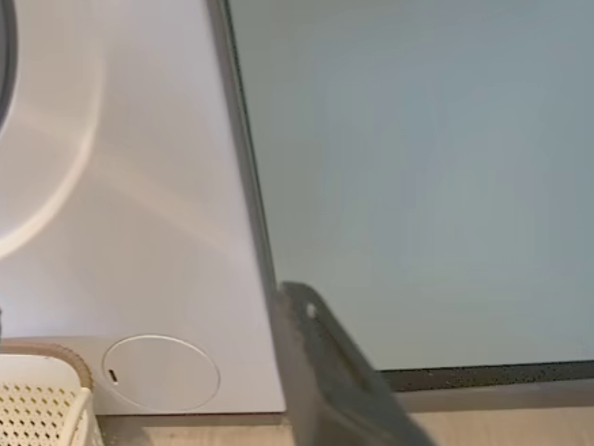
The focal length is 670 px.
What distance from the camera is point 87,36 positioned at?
0.407m

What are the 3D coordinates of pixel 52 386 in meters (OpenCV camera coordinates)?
(-0.218, 0.149, 0.563)

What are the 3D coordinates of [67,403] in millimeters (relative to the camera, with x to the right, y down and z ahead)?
(-208, 167, 575)

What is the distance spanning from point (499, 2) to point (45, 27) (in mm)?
270

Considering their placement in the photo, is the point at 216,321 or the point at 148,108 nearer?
the point at 148,108

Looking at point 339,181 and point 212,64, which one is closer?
point 212,64

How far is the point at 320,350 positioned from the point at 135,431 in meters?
0.616

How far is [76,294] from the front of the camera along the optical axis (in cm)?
52.6

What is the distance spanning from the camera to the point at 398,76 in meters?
0.421

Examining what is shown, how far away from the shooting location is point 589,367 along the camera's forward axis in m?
0.590

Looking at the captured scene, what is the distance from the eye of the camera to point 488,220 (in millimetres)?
490

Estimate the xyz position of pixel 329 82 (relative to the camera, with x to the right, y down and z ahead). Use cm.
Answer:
(1.8, -8.6, 42.0)

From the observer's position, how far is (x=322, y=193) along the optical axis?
0.471m

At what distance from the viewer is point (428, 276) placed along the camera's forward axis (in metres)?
0.519

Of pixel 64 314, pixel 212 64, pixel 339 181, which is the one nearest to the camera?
pixel 212 64

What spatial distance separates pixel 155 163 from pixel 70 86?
0.260ft

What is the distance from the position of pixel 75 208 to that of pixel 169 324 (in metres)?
0.135

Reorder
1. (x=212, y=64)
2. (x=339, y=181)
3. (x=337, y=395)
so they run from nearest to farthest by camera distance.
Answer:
1. (x=337, y=395)
2. (x=212, y=64)
3. (x=339, y=181)

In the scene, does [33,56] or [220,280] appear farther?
[220,280]

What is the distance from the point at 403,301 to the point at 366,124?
6.24 inches

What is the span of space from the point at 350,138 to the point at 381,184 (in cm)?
4.2

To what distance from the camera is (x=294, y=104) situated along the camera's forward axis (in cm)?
42.8

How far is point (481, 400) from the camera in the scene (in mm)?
649
